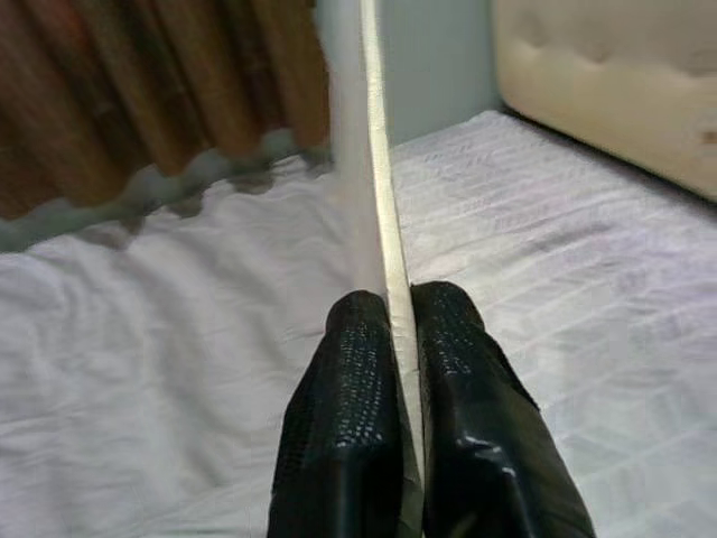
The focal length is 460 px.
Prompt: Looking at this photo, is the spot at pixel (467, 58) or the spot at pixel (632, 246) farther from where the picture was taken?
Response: It would be the spot at pixel (467, 58).

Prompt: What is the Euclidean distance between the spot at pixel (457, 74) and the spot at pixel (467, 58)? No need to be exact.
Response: 3 cm

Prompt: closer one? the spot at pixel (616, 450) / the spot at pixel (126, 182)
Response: The spot at pixel (616, 450) is closest.

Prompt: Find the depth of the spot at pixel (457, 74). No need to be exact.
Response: Approximately 91 cm.

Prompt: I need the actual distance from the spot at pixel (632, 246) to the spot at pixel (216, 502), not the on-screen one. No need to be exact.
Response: About 52 cm.

